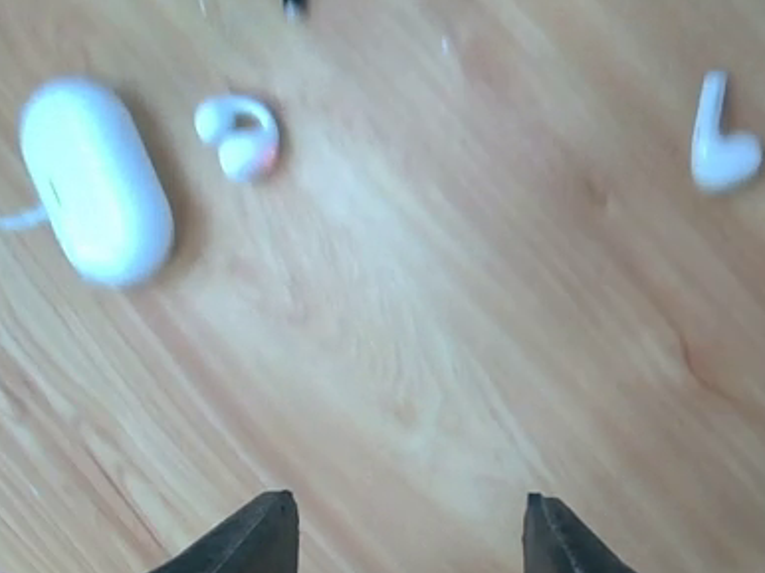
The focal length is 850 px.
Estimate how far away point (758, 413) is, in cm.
24.8
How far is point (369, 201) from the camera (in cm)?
26.8
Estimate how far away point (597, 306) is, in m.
0.255
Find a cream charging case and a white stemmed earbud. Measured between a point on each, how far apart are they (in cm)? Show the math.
Cream charging case: pixel (82, 147), depth ≈ 26.6 cm
White stemmed earbud: pixel (234, 121), depth ≈ 27.0 cm
Offset across the image ≈ 4.8 cm
Depth offset = 27.0 − 26.6 = 0.4 cm
Straight-line distance = √(offset across the image² + depth offset²) = √(4.8² + 0.4²) = 4.8 cm
